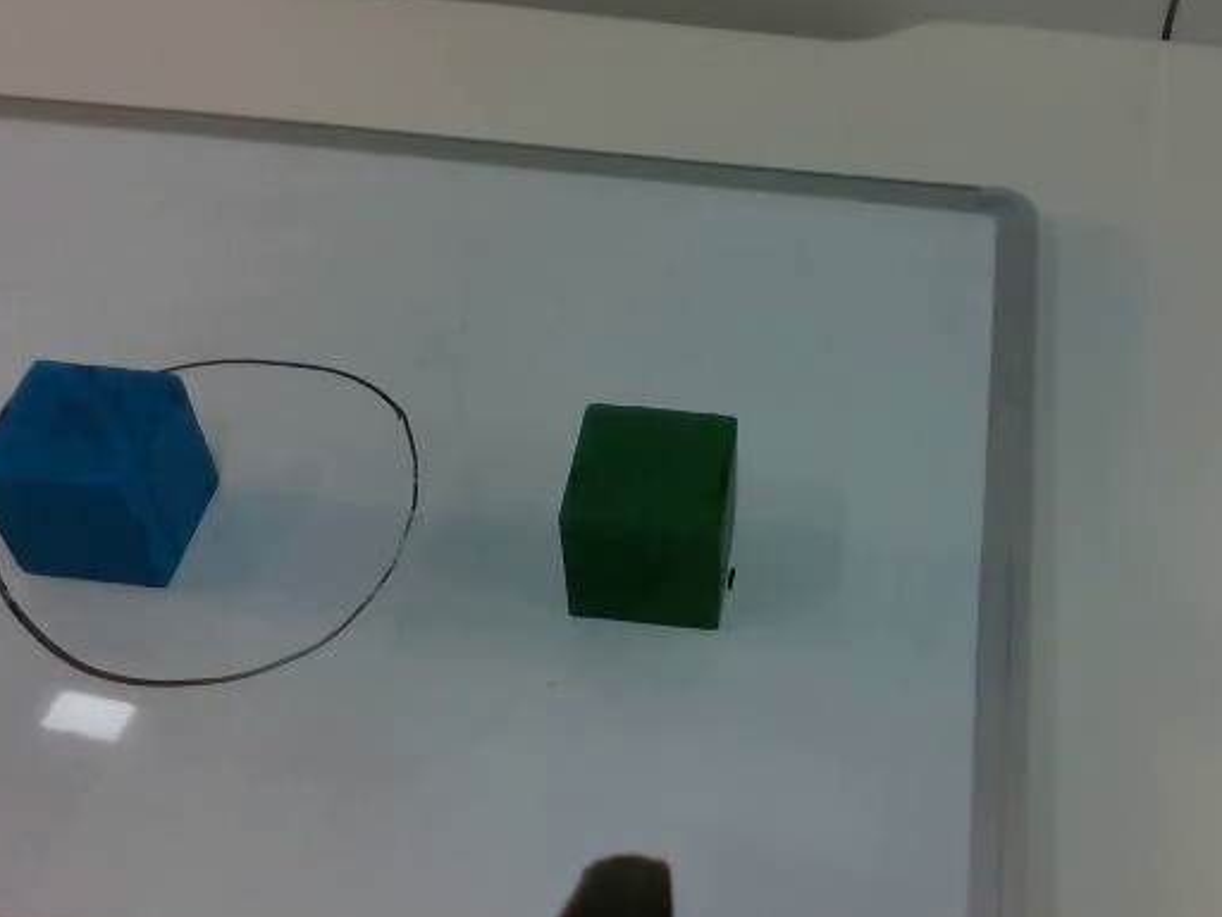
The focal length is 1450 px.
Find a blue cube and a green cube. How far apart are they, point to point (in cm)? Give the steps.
Blue cube: at (94, 466), depth ≈ 44.1 cm
Green cube: at (650, 500), depth ≈ 43.5 cm
Gap across the image ≈ 16.7 cm
Depth gap = 44.1 - 43.5 = 0.6 cm
Total distance = √(gap across the image² + depth gap²) = √(16.7² + 0.6²) = 16.7 cm
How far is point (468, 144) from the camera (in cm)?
63.7
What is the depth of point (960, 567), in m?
0.484
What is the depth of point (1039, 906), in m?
0.410
